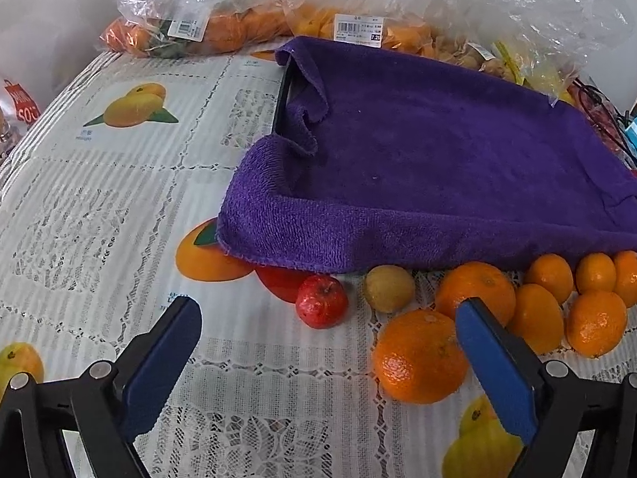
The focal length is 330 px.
> Would a rightward swipe starting at the large orange at <419, 355>, as seen by the camera, head toward the red fruit at <322, 300>?
no
> To bring the red fruit at <322, 300> toward the large orange at <419, 355>, should the gripper drag it rightward in the image?
yes
